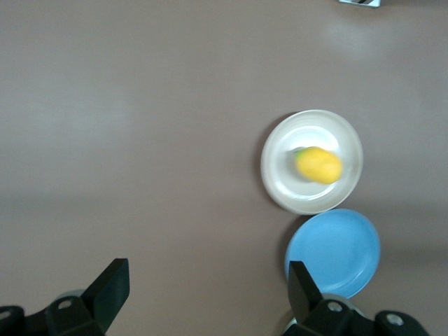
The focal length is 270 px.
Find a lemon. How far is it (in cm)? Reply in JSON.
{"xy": [318, 164], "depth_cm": 47.0}
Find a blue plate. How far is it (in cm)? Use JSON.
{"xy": [337, 244], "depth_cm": 55.4}
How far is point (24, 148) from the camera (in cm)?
46.2
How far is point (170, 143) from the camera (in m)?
0.493
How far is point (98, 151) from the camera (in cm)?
47.8
